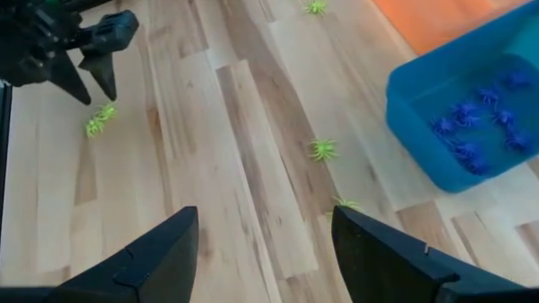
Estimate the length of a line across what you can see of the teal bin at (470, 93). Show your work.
Actual size ≈ 13.4 cm
Edge pixels: (459, 38), (521, 162)
Apparent size = √((521 - 459)² + (162 - 38)²) = 139 px
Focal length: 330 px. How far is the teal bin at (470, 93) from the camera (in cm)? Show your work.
Depth = focal length · actual size / apparent size = 330 · 13.4 / 139 = 31.8 cm
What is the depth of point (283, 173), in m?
0.36
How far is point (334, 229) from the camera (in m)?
0.10
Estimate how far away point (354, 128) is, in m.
0.36
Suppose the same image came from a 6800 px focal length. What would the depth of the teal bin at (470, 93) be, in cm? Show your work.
Depth = focal length · actual size / apparent size = 6800 · 13.4 / 139 = 655.5 cm
